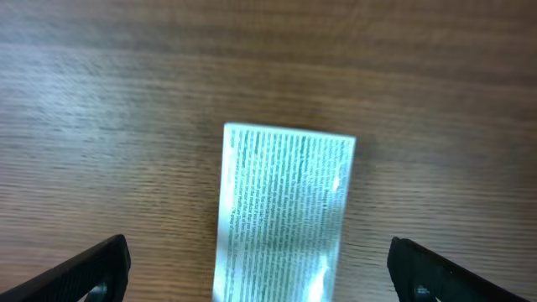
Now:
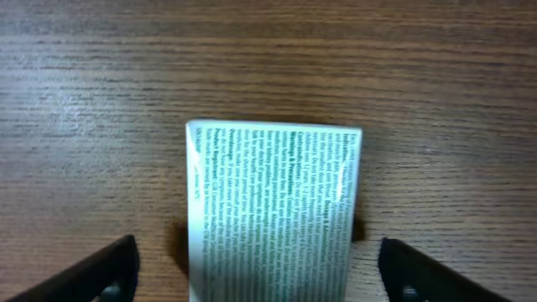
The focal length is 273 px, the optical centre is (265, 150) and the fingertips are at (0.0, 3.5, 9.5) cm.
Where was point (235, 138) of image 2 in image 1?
[260, 139]
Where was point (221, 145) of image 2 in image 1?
[250, 143]
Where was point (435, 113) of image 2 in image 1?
[415, 130]
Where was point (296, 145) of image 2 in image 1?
[305, 146]
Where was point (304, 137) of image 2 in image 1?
[312, 141]
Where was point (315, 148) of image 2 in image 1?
[320, 149]
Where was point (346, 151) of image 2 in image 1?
[342, 153]
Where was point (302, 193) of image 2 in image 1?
[308, 182]
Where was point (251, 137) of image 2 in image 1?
[272, 139]
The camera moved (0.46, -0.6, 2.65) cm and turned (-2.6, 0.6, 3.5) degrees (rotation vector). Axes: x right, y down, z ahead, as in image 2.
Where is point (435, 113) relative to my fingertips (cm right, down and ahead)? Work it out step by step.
Same point in image 1: (415, 130)
Lens distortion: small
With the camera's turn undone = (415, 130) rotated by (2.6, -0.6, -3.5) degrees = (410, 109)
Parallax in x = 410 - 435 = -25 px
Pixels from centre = 410 - 265 = 145 px
Depth = (focal length * move right - pixels from centre * move ahead) / parallax = (273 * 0.46 - 145 * 2.65) / (-25) = (125.58 - 384.25) / (-25) = -258.67 / (-25) = 10.3 cm
Right of the camera = (x - centre x) * depth / focal length = (435 - 265) * 10.3 / 273 = 6.4 cm
Down from the camera = (y - centre y) * depth / focal length = (113 - 150) * 10.3 / 273 = -1.4 cm
From the fingertips = (right, down, depth) - fingertips = (6.4, -1.4, 10.3) - (0.0, 3.5, 9.5) = (6.4, -4.9, 0.8) cm
Between the fingers? no
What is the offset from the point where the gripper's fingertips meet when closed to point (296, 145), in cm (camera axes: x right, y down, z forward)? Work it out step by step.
Same point in image 1: (305, 146)
Lens distortion: small
With the camera's turn undone = (305, 146) rotated by (2.6, -0.6, -3.5) degrees = (301, 131)
Parallax in y = 131 - 145 = -14 px
Pixels from centre = 131 - 150 = -19 px
Depth = (focal length * move down - pixels from centre * move ahead) / parallax = (273 * (-0.6) - (-19) * 2.65) / (-14) = (-163.8 - (-50.35)) / (-14) = -113.45 / (-14) = 8.1 cm
Right of the camera = (x - centre x) * depth / focal length = (296 - 265) * 8.1 / 273 = 0.9 cm
Down from the camera = (y - centre y) * depth / focal length = (145 - 150) * 8.1 / 273 = -0.1 cm
From the fingertips = (right, down, depth) - fingertips = (0.9, -0.1, 8.1) - (0.0, 3.5, 9.5) = (0.9, -3.6, -1.4) cm
Between the fingers? no
